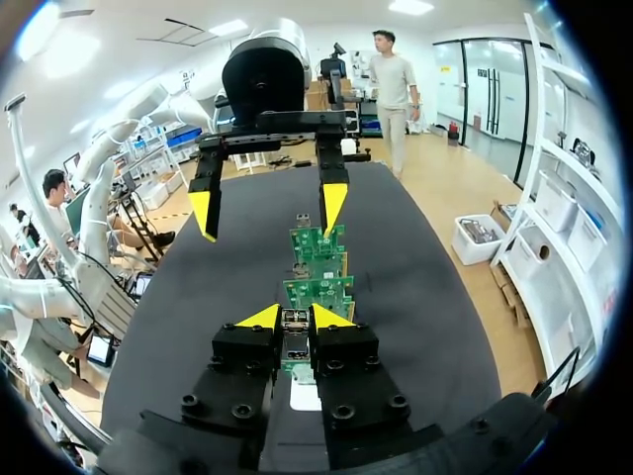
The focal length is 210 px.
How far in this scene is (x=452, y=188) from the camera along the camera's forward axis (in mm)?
1883

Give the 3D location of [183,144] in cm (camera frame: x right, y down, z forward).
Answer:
(-266.8, -191.2, 375.3)

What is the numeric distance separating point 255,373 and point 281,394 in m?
0.225

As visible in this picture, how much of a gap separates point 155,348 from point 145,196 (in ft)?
10.631

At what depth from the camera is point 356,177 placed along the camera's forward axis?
25.41 inches

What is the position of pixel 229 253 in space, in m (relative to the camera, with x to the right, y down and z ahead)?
(-0.171, 0.050, 0.456)

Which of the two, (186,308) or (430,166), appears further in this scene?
(430,166)

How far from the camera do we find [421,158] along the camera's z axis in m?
2.555

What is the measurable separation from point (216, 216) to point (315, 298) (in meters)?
0.116

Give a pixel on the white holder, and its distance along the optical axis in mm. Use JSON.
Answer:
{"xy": [304, 393], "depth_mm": 211}

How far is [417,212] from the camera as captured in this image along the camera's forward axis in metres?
0.465

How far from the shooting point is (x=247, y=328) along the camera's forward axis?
83 mm

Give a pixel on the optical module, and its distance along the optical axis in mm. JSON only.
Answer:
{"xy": [294, 335], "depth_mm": 105}

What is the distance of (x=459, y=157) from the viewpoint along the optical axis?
2.514 m

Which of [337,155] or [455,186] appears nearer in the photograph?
[337,155]

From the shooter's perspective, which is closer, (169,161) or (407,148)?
(407,148)

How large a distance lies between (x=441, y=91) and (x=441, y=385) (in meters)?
5.241

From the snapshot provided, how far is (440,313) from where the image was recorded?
263mm

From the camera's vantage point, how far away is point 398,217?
463 millimetres
